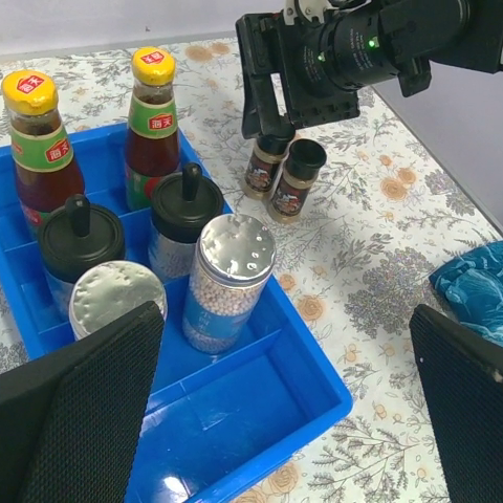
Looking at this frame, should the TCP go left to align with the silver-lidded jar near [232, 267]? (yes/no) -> yes
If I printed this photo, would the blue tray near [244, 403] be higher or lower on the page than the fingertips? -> lower
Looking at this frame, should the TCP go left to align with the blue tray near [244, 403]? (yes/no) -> yes
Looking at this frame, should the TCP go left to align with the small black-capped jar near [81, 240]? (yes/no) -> yes
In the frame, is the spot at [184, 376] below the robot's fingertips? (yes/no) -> yes
